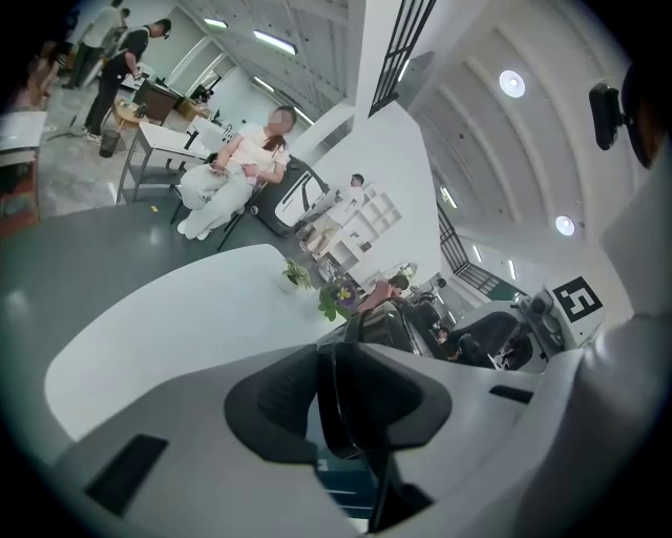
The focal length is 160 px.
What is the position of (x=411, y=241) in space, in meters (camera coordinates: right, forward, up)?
(1.822, 3.500, 0.540)

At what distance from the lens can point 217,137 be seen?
2.81m

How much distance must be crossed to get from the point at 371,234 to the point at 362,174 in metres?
1.32

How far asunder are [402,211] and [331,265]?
210.0 cm

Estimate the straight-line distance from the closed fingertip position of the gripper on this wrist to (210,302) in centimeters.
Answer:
25.0

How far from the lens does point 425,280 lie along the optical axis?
3.84 metres

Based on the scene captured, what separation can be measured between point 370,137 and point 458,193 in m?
5.33

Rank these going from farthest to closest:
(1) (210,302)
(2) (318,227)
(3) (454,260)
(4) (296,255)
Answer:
(3) (454,260) → (2) (318,227) → (4) (296,255) → (1) (210,302)

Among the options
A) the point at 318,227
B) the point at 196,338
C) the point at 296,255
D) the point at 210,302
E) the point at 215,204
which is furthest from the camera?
the point at 318,227

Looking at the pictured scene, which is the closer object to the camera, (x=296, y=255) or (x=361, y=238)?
(x=296, y=255)

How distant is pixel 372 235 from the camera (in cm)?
346.4

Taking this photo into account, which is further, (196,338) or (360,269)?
(360,269)

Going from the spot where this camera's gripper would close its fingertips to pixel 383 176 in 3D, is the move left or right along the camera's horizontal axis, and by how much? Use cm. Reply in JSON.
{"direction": "right", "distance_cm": 107.4}

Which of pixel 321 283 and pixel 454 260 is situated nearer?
pixel 321 283

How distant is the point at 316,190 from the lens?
219.5cm

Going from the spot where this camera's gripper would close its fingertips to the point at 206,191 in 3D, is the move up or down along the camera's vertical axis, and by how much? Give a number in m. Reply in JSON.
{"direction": "up", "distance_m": 0.524}

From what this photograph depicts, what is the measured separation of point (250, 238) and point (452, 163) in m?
7.29

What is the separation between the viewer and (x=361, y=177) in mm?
3017

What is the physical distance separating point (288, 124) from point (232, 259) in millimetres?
1270

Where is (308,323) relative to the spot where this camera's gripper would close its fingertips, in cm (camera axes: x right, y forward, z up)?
(-7.4, 28.6, -10.1)

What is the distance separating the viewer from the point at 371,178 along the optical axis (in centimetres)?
312.4

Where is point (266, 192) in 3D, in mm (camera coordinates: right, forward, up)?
(-964, 2066, 1021)

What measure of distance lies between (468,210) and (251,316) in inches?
333.60

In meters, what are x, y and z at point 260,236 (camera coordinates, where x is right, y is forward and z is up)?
(-0.975, 2.011, 0.365)

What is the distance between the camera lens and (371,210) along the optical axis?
3.28 m

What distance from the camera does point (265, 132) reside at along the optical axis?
0.97 meters

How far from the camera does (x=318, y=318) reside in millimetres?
441
